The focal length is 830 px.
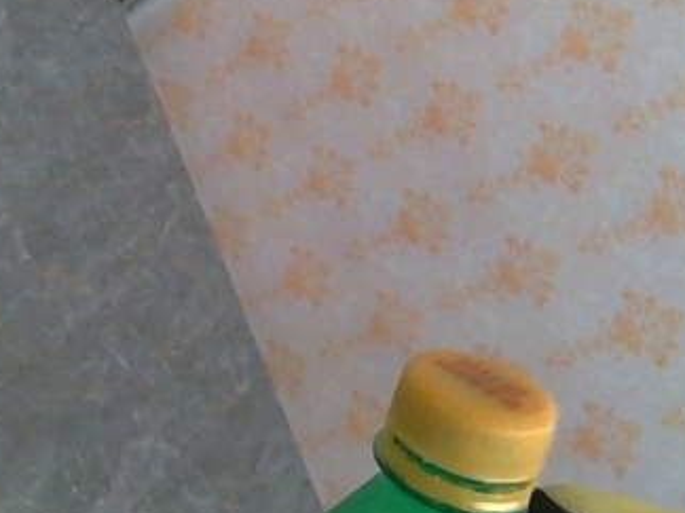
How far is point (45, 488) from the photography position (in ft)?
1.58

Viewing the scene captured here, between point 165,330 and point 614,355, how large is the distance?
1.127ft

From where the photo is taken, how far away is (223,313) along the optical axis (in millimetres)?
701

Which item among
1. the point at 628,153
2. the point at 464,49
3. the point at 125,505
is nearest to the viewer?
the point at 125,505

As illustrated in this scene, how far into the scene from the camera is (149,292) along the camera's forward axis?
63.1 cm

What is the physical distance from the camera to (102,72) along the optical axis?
692 mm

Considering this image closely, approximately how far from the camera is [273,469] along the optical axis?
679 mm

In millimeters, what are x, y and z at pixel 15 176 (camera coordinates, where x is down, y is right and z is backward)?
(-56, -230, -560)

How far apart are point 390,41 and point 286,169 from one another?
0.15 m

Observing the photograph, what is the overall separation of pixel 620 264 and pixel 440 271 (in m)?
0.14

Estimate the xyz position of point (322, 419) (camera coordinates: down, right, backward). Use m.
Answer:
(0.151, -0.021, -0.785)

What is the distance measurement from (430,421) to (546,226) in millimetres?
545

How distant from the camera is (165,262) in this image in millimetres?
663

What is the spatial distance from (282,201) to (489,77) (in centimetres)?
21.9

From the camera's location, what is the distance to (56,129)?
613 mm

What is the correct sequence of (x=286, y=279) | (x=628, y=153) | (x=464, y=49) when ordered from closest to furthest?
1. (x=628, y=153)
2. (x=464, y=49)
3. (x=286, y=279)

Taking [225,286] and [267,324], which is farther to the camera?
[267,324]

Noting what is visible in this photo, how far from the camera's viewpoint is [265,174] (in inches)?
30.94

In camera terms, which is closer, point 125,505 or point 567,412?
point 125,505

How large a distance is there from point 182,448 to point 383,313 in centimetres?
23.1

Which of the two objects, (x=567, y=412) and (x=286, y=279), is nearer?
(x=567, y=412)

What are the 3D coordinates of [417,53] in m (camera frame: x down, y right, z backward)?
(-0.171, 0.061, -0.709)

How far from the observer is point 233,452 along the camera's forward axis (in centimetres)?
64.5
